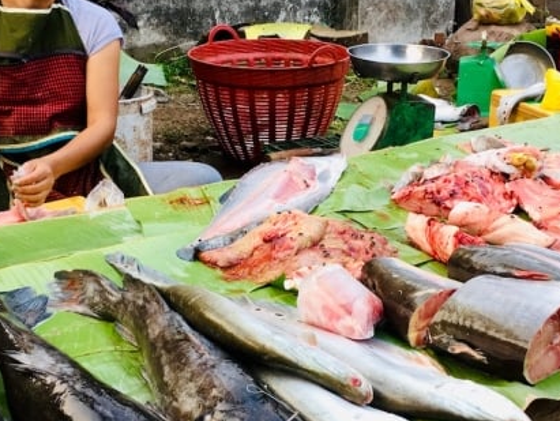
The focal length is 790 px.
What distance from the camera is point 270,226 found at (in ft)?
10.4

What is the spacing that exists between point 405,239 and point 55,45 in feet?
6.61

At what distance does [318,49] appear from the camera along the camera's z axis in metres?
5.96

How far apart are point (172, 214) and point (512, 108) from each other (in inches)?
118

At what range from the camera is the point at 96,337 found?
8.38ft

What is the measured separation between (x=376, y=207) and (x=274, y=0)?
6514mm

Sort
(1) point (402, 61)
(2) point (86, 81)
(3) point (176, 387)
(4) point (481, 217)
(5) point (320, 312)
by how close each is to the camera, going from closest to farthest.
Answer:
(3) point (176, 387)
(5) point (320, 312)
(4) point (481, 217)
(2) point (86, 81)
(1) point (402, 61)

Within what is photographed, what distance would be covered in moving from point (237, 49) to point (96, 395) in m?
4.55

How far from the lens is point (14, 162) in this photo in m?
4.08

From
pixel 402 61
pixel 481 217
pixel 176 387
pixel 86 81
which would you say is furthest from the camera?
pixel 402 61

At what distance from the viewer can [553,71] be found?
17.8 feet

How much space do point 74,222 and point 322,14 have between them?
7155 millimetres

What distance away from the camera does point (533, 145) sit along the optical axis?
14.9 ft

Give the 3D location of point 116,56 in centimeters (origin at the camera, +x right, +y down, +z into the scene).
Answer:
(-84, -79, 419)

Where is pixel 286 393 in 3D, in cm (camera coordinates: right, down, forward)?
(2, 48, 204)

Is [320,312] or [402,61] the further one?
[402,61]

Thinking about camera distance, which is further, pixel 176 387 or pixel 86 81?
pixel 86 81

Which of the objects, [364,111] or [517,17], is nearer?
[364,111]

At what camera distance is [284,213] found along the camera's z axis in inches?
130

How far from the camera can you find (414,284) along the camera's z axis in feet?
8.40

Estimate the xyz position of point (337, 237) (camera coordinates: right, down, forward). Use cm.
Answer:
(23, 11, 313)

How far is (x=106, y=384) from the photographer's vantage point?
206 cm

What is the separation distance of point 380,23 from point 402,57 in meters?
4.86
